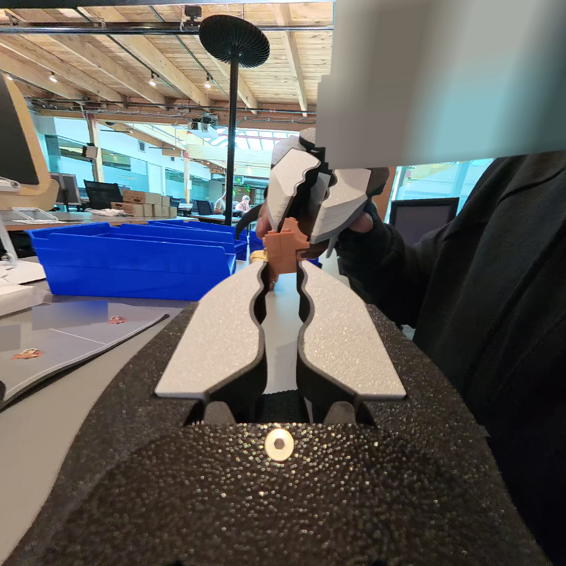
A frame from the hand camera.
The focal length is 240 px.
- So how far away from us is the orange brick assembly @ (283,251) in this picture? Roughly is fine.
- 13 centimeters
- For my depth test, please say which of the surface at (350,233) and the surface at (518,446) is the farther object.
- The surface at (350,233)
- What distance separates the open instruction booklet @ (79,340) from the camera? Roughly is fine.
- 27 centimeters
